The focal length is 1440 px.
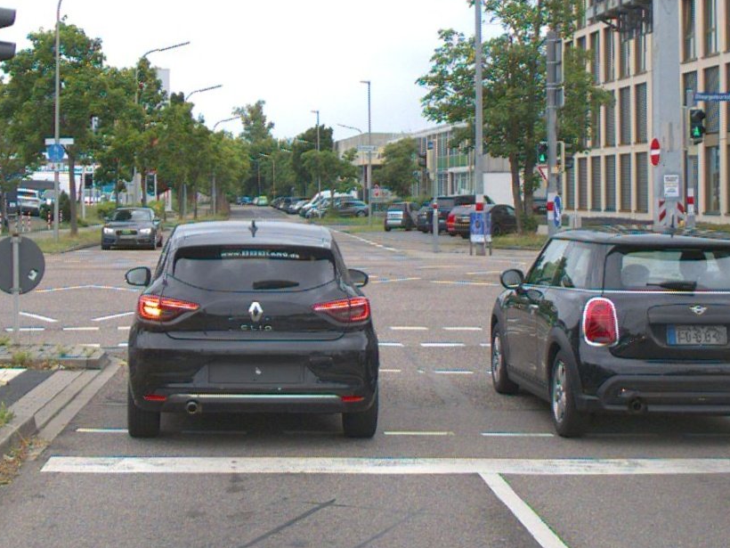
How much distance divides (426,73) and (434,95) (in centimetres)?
101

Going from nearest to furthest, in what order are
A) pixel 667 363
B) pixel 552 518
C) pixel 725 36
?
1. pixel 552 518
2. pixel 667 363
3. pixel 725 36

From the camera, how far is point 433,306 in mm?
21645

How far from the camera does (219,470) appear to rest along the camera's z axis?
8560 mm

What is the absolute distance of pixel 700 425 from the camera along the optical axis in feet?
34.9

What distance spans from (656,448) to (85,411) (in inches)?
168

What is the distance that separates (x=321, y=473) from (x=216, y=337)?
1203mm

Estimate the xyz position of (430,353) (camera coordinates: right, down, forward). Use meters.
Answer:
(0.71, 0.82, 15.82)

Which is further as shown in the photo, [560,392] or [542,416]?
[542,416]

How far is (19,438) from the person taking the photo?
29.6 feet

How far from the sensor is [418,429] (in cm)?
1028

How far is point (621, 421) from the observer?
10698mm

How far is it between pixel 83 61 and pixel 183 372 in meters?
46.6

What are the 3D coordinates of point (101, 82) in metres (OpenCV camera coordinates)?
(-9.63, -6.67, 51.91)

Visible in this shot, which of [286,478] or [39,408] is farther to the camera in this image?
[39,408]

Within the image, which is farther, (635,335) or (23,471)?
(635,335)

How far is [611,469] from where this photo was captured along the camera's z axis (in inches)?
348

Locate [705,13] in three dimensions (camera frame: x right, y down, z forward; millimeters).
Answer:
(16141, -11795, 68795)

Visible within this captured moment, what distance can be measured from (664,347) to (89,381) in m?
5.37

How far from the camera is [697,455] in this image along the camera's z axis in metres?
9.30

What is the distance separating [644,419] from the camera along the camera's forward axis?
1109 centimetres

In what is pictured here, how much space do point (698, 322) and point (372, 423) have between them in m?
2.28

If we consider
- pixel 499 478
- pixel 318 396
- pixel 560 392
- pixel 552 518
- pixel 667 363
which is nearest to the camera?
pixel 552 518
